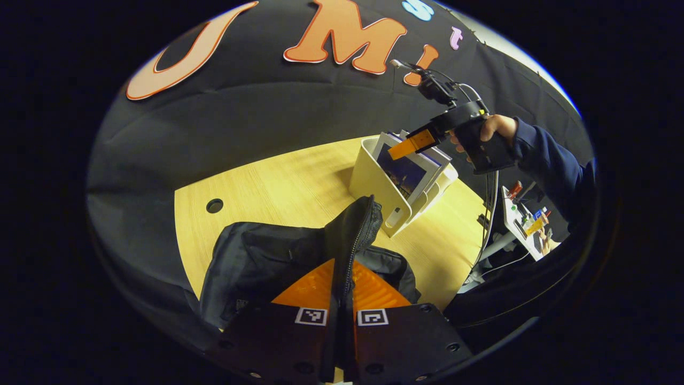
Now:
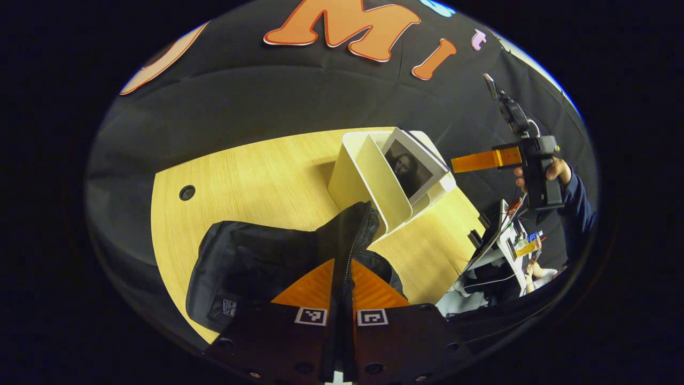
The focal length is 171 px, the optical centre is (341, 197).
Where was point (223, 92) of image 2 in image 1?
[246, 107]
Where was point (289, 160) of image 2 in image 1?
[309, 169]
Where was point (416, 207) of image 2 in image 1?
[428, 197]
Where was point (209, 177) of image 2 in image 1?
[235, 189]
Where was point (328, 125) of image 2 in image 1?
[337, 137]
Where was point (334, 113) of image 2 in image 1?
[342, 125]
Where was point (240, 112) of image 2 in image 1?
[261, 126]
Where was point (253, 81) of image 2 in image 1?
[273, 97]
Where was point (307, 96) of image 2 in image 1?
[319, 111]
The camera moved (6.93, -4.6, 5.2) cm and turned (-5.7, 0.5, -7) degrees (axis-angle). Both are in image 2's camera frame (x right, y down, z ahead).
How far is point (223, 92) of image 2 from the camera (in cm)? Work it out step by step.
In image 1: (246, 107)
Lens distortion: too large to triangulate
Depth by eye: about 26.8 cm
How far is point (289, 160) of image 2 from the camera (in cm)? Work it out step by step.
In image 1: (309, 169)
Lens distortion: too large to triangulate
Depth by eye: about 53.0 cm
